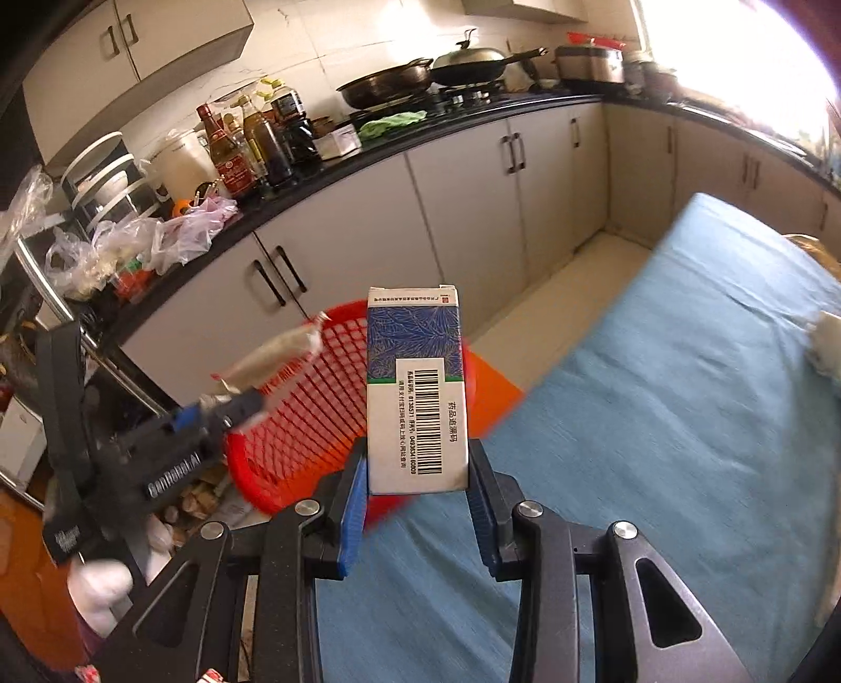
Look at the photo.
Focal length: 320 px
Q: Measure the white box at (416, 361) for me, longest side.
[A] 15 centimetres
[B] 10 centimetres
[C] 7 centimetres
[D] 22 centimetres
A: C
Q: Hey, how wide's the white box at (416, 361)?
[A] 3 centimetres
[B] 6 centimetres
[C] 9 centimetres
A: A
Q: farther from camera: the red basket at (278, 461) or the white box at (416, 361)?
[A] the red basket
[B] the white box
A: A
